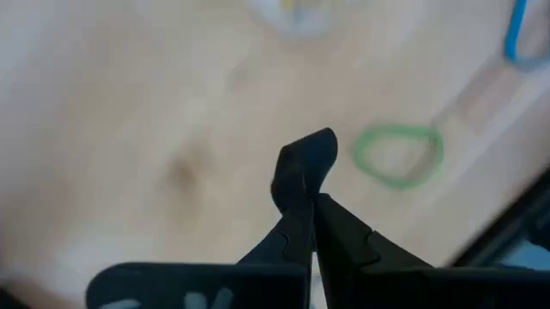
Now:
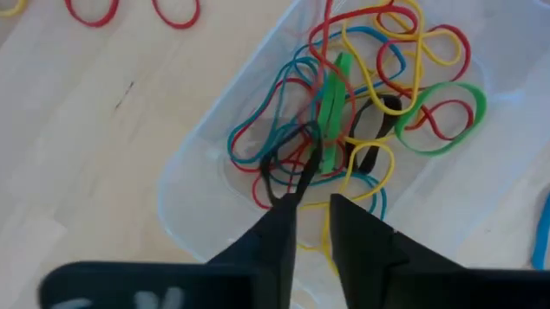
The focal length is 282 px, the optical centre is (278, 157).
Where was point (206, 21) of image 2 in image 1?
out of view
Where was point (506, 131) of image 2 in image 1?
out of view
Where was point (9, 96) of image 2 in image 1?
out of view
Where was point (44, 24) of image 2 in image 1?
out of view
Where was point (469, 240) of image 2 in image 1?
[436, 27]
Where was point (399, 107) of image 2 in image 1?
out of view
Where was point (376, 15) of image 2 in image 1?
out of view
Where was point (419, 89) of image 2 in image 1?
out of view
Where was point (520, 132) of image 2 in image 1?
out of view
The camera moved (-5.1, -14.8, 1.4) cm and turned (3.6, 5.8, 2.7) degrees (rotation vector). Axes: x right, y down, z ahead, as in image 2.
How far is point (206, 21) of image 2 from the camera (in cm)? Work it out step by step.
In image 1: out of view, so can't triangulate
Estimated depth: about 17.8 cm
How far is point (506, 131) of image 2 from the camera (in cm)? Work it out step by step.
In image 1: out of view, so can't triangulate
Estimated depth: about 19.9 cm
